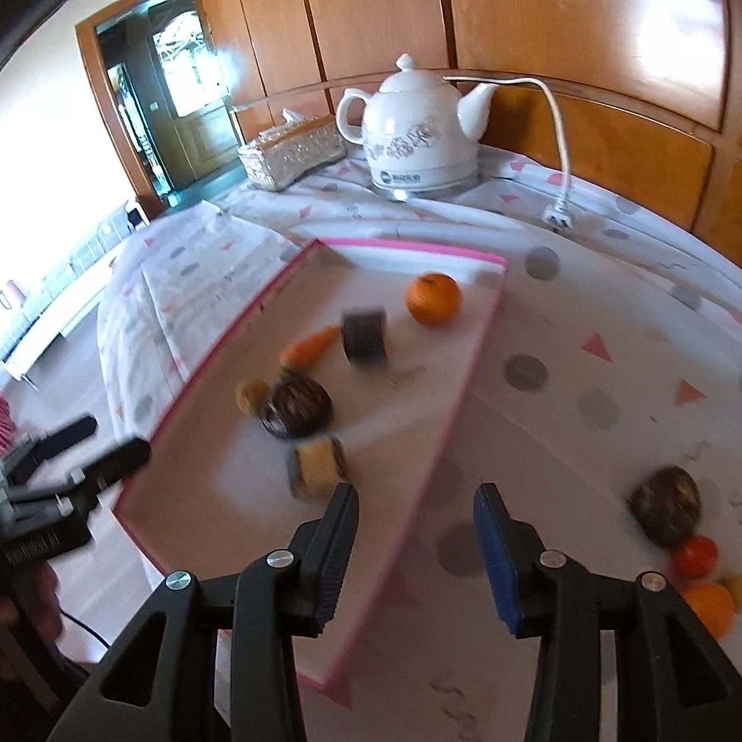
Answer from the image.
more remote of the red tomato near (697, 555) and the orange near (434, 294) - The orange
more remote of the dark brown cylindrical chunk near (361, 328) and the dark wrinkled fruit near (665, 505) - The dark brown cylindrical chunk
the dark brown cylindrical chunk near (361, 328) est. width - 1 in
